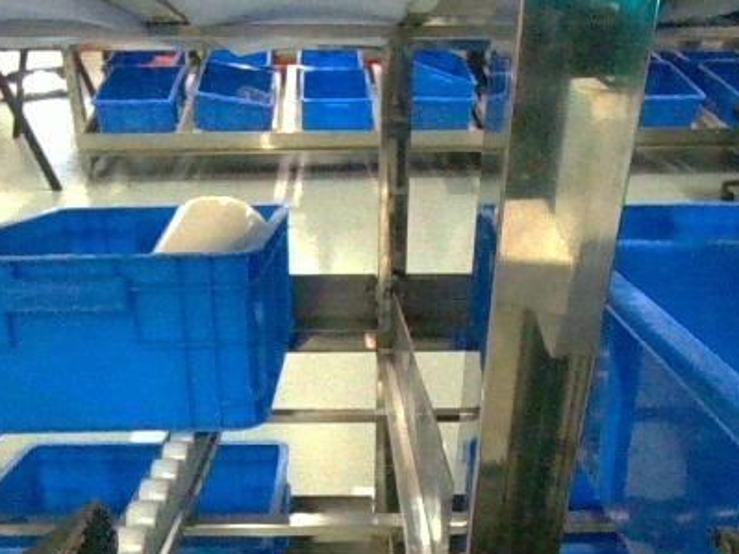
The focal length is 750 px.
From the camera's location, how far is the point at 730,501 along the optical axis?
317mm

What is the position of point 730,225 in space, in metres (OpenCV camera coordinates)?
(0.501, -0.070, 1.055)

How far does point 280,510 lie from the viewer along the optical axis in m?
1.031

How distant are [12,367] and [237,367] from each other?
0.191m

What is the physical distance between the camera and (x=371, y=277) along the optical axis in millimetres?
1056

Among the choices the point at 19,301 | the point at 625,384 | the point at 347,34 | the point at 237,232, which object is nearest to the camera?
the point at 625,384

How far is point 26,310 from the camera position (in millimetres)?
622

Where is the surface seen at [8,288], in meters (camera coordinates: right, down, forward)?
(-0.295, 0.010, 0.615)

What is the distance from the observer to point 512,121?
0.222 meters

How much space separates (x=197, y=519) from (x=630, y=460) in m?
0.344

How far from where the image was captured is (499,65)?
24.6 centimetres

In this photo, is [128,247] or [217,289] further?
[128,247]

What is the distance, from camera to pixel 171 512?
22.22 inches

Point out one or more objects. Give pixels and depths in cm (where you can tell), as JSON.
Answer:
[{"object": "steel post", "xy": [551, 323]}, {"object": "smaller bin", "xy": [80, 330], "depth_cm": 62.9}]

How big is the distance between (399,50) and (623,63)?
75.1 cm

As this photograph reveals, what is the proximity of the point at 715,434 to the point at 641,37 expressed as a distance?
0.200 m

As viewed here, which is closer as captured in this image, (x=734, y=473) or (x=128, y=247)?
(x=734, y=473)

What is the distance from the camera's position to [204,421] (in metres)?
0.654
